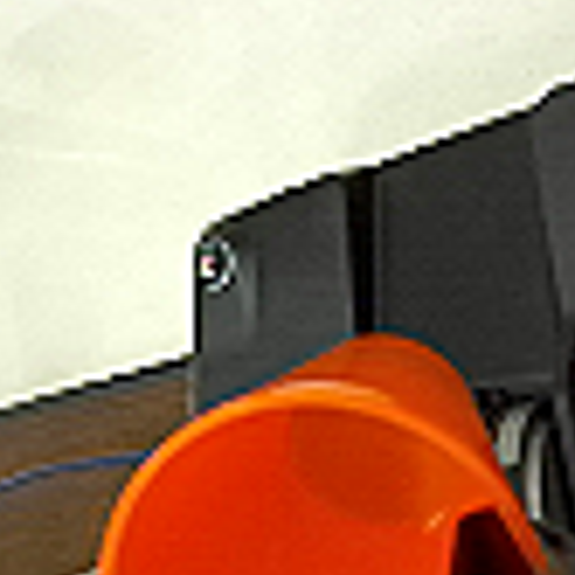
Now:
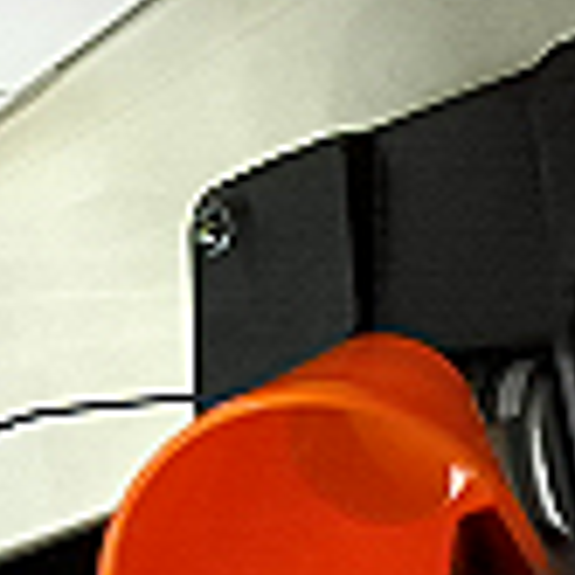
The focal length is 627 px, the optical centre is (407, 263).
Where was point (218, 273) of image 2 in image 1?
[218, 308]
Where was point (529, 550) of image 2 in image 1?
on the gripper
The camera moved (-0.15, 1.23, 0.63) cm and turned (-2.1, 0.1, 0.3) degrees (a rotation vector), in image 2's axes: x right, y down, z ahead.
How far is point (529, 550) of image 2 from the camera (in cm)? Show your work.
Same point in image 1: it moves with the camera, so can't triangulate
Estimated depth ~ 11.2 cm
